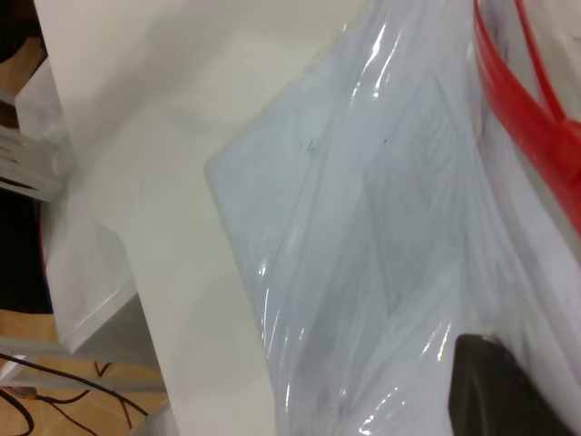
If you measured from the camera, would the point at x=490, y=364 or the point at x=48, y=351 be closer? The point at x=490, y=364.
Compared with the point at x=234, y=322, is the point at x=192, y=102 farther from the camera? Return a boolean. True
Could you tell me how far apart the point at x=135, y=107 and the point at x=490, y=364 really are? 404 millimetres.
